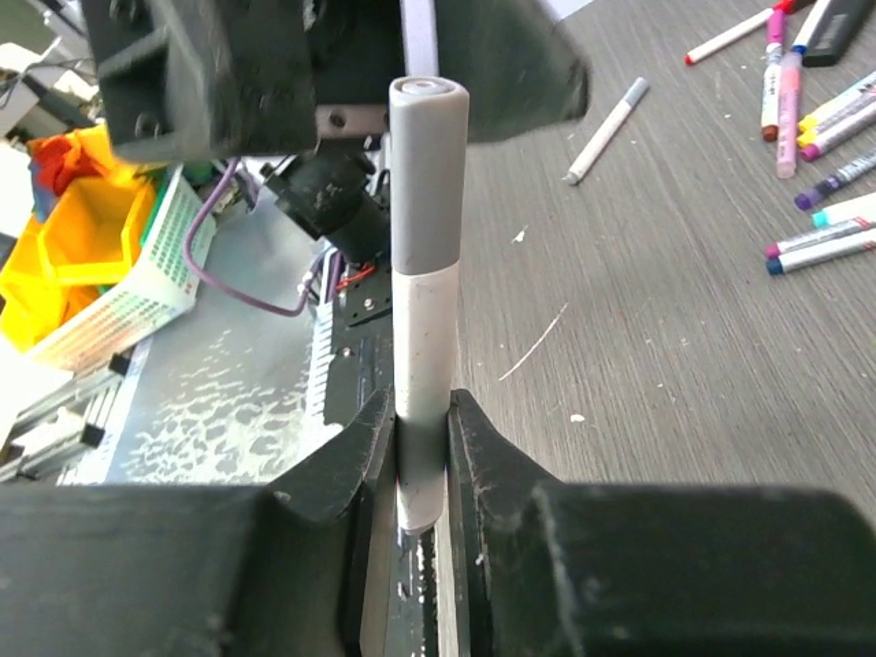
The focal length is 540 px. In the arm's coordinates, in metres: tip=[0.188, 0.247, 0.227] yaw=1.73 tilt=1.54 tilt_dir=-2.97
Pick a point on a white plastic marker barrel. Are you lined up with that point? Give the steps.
White plastic marker barrel: at (427, 106)
Where the gripper would land, going straight down: (620, 575)
Error right in the picture ≈ 0.045 m, ignoring height (the point only appears left of the landing spot because of the viewpoint)
Error up in the picture ≈ -0.004 m
Picture right, in the arm's axes = (cos(yaw), sin(yaw)) = (cos(1.73), sin(1.73)) = (-0.159, 0.987)
Picture up, in the arm's axes = (-sin(yaw), cos(yaw)) = (-0.987, -0.159)
Move = error right × picture right + error up × picture up = 0.045 × (-0.159, 0.987) + (-0.004) × (-0.987, -0.159) = (-0.003, 0.045) m
Target = tip + move = (0.188, 0.247) + (-0.003, 0.045) = (0.185, 0.292) m
Distance to move = √((-0.003)² + 0.045²) = 0.045 m
Lined up (within 0.02 m)? 0.045 ≥ 0.02, so no
